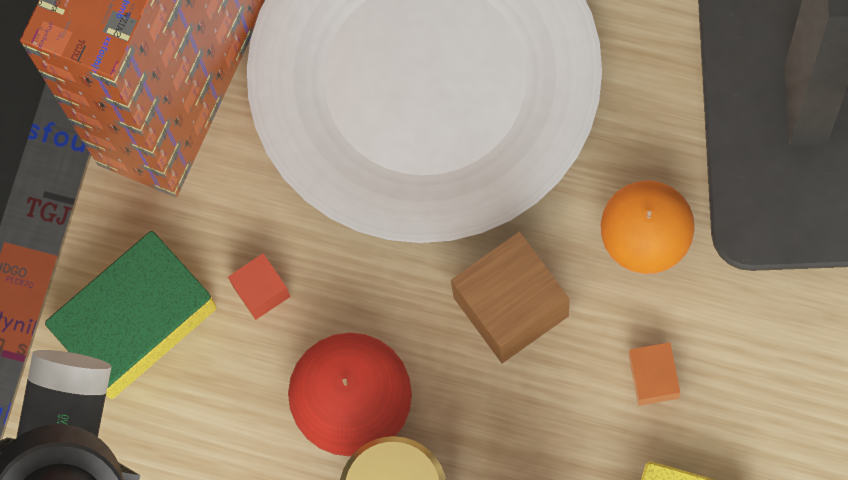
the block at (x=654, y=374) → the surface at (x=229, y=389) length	0.3 metres
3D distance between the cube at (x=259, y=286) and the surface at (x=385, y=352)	0.1 metres
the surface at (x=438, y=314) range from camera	1.8 metres
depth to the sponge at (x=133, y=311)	1.8 metres
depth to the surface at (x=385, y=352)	1.7 metres
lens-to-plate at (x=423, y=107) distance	1.8 metres
